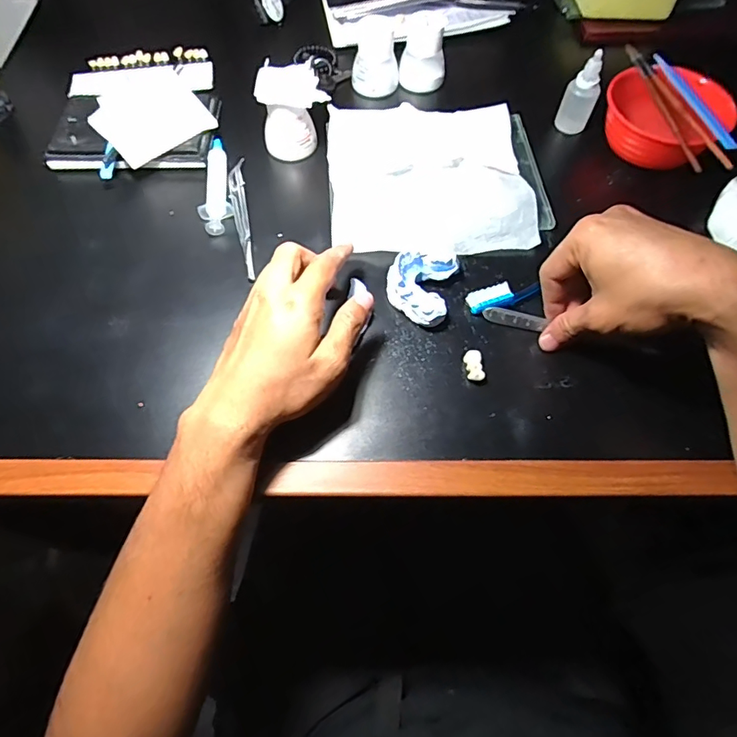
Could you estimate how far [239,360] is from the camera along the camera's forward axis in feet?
1.020

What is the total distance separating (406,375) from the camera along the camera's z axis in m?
0.373

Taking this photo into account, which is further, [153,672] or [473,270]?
[473,270]

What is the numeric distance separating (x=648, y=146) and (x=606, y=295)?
212 millimetres

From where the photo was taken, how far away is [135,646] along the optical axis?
273 mm

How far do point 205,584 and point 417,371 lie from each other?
0.662 ft

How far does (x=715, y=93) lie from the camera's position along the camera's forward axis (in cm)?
43.3

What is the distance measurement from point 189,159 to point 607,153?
1.340ft

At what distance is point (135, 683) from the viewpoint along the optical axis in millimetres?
272

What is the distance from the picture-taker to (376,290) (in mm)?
405

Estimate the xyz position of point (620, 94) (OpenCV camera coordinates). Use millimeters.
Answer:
(246, -269, 470)

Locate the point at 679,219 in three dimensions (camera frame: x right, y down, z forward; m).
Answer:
(0.286, -0.138, 0.449)

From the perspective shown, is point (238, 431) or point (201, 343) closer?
point (238, 431)

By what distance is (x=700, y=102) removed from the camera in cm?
43.3

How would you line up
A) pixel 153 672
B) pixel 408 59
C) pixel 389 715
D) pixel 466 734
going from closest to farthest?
pixel 153 672
pixel 466 734
pixel 389 715
pixel 408 59

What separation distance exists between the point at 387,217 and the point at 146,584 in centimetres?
35.7

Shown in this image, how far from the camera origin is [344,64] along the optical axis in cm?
54.6

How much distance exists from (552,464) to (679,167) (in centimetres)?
29.4

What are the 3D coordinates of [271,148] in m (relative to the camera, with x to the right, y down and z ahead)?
(-0.096, -0.218, 0.471)

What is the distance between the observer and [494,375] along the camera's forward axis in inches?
14.66

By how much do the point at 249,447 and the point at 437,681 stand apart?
349mm

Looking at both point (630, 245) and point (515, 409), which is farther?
point (515, 409)

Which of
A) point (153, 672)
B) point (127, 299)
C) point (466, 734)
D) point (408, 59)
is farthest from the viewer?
point (408, 59)
